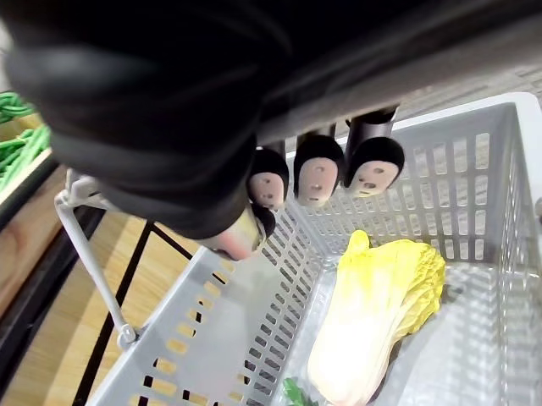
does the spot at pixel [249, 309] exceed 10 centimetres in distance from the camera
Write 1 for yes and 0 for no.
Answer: 1
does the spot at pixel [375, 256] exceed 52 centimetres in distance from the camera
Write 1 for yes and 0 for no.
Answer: 0
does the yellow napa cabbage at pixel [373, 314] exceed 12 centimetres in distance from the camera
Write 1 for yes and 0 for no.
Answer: 1
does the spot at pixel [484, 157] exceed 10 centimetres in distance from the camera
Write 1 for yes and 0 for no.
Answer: 1
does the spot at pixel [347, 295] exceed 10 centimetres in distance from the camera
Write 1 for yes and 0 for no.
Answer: 1
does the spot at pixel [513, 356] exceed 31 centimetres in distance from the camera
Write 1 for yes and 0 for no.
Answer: 0
